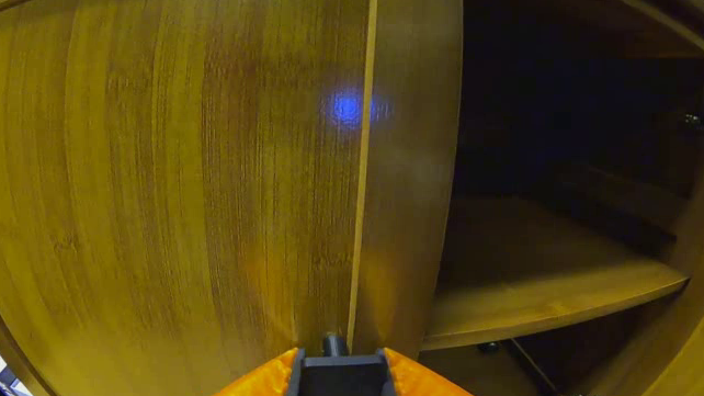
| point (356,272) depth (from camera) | 0.12 m. |
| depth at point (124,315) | 0.13 m. |
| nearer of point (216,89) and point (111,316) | Point (216,89). |
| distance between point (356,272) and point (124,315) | 0.11 m. |
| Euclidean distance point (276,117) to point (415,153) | 0.05 m. |
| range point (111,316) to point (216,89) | 0.12 m. |
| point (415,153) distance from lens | 0.11 m. |
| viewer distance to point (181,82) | 0.10 m. |
